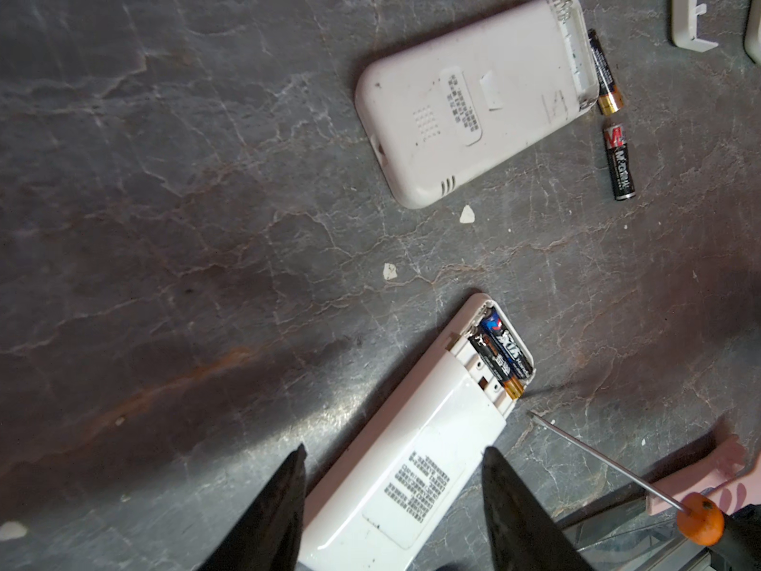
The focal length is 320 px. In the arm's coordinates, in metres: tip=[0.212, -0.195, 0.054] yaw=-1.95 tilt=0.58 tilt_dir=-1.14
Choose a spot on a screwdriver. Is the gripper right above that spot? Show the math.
Screwdriver: pixel (747, 548)
Where the gripper would land: (345, 405)
Error right in the picture ≈ 0.142 m
Error up in the picture ≈ -0.050 m
Picture right, in the arm's axes = (cos(yaw), sin(yaw)) = (cos(-1.95), sin(-1.95)) = (-0.370, -0.929)
Picture up, in the arm's axes = (-sin(yaw), cos(yaw)) = (0.929, -0.370)
Move = error right × picture right + error up × picture up = 0.142 × (-0.370, -0.929) + (-0.050) × (0.929, -0.370) = (-0.099, -0.113) m
Goal = tip + move = (0.212, -0.195) + (-0.099, -0.113) = (0.113, -0.308) m
Distance to move = √((-0.099)² + (-0.113)²) = 0.150 m
Lined up (within 0.02 m)? 0.150 ≥ 0.02, so no
